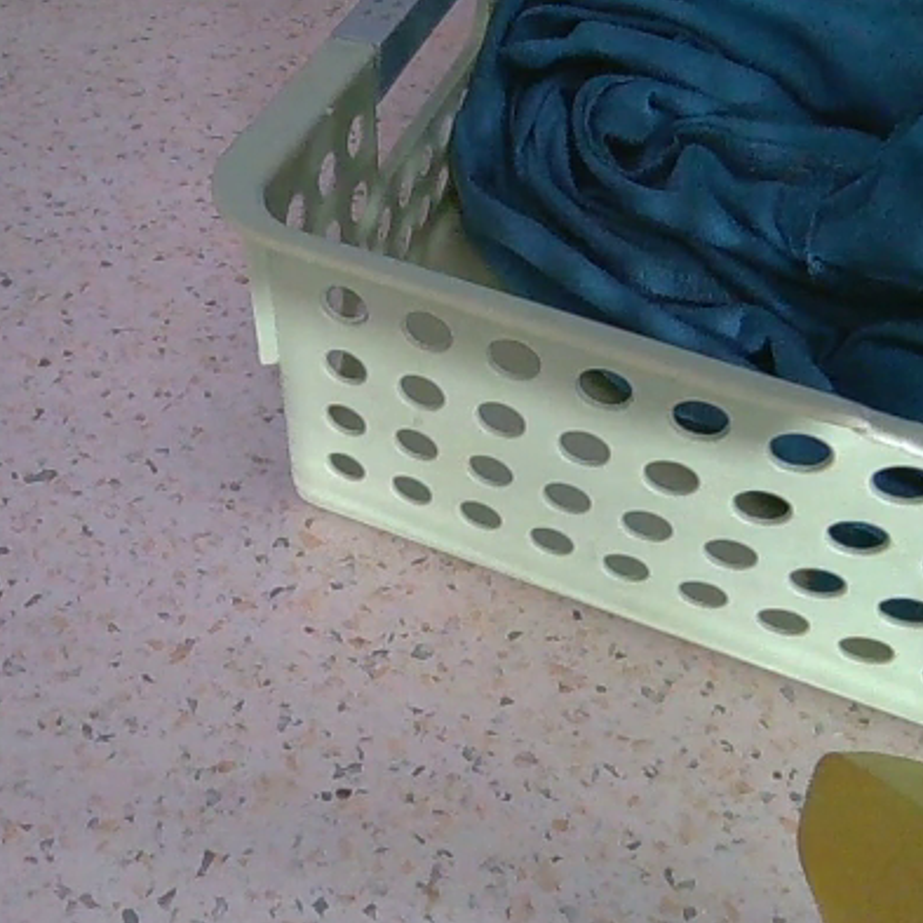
To get to the fabric at x=787, y=160, does the basket at x=872, y=557 need to travel up or down in the frame?
A) up B) down
=> A)
Which sideways direction is toward the basket at x=872, y=557 for the gripper, left or right?
A) left B) right
=> B)
So in this frame, is the gripper off to the right or the left of the fabric at x=787, y=160?
A) left B) right
=> A)
If the gripper moves 8 cm straight forward, do its fingertips overshoot the position level with the fabric at x=787, y=160?
A) Yes B) No
=> B)
Does pushing the gripper 3 cm ahead make its fingertips undershoot the basket at x=872, y=557?
A) Yes B) No
=> A)
